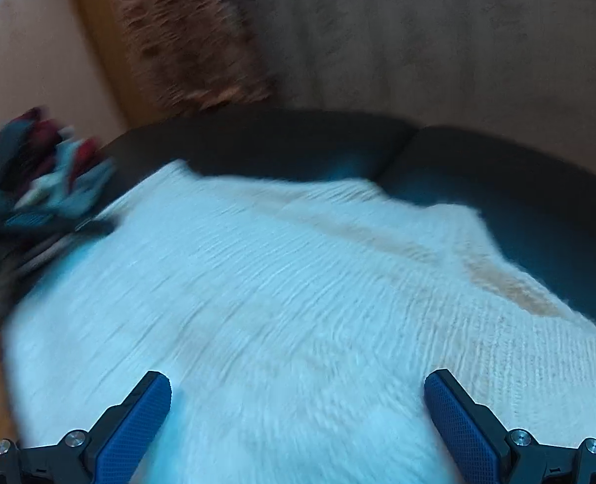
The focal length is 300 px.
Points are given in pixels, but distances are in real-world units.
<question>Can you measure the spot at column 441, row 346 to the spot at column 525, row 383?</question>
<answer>approx. 48 millimeters</answer>
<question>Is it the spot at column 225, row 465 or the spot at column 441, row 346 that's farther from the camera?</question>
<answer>the spot at column 441, row 346</answer>
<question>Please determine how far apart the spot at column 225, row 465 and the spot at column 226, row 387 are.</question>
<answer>approx. 38 millimeters</answer>
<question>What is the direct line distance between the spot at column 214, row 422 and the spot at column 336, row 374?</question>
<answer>approx. 60 millimeters</answer>
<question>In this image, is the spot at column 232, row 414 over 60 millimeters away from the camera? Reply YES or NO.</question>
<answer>YES</answer>
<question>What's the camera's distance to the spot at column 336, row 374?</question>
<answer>approx. 124 millimeters</answer>
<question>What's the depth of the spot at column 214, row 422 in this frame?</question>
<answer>approx. 115 millimeters</answer>
